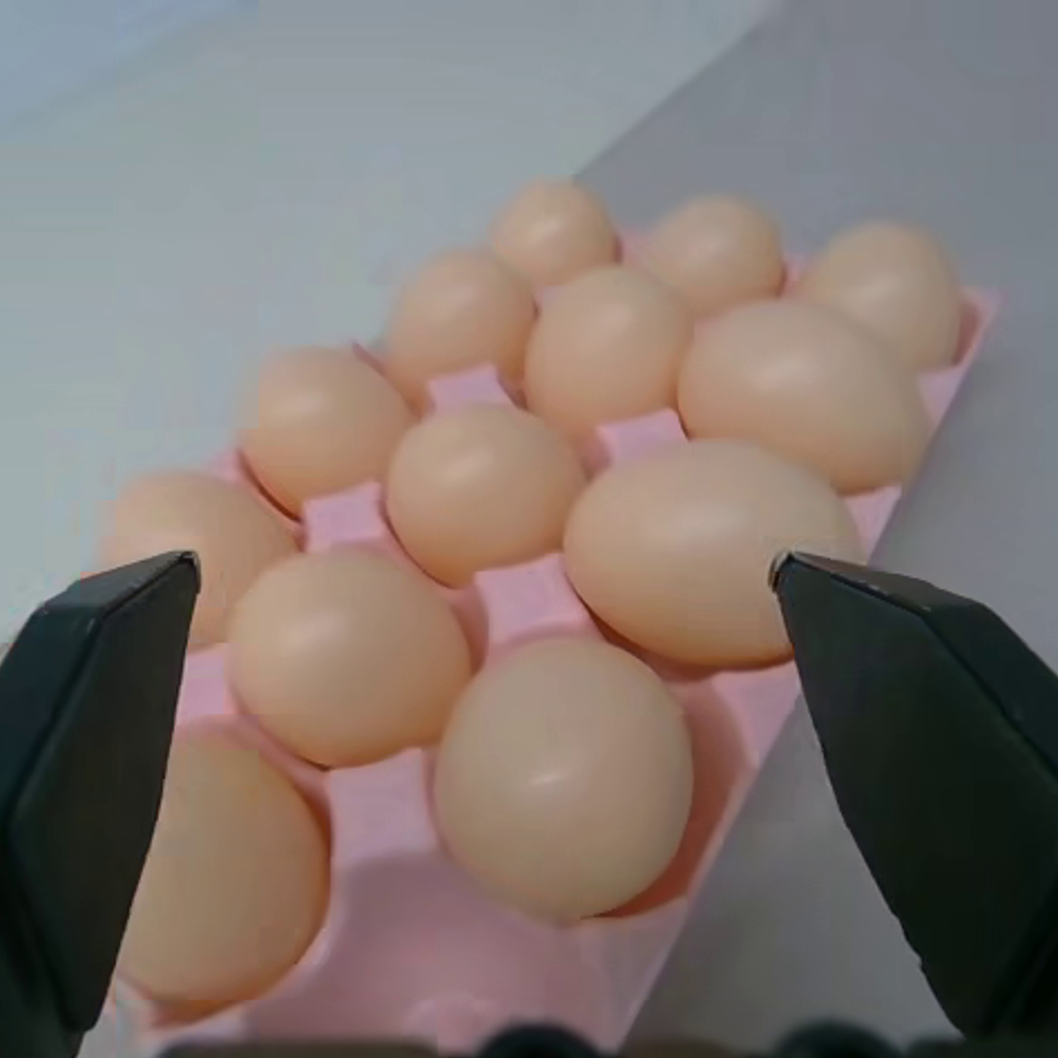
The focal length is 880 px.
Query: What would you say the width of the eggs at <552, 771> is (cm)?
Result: Maybe 4 centimetres.
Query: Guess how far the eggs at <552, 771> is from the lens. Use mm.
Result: I'd say 126 millimetres.
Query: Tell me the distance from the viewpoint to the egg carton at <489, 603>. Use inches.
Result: 6 inches or so.
